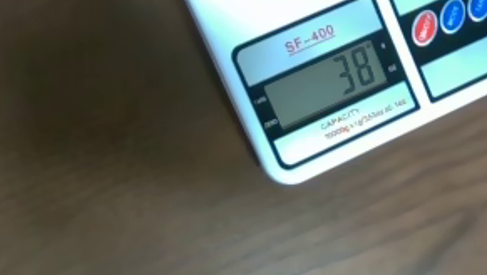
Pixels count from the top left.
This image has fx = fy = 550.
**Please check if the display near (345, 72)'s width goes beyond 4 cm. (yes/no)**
no

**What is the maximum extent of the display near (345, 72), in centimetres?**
5.1

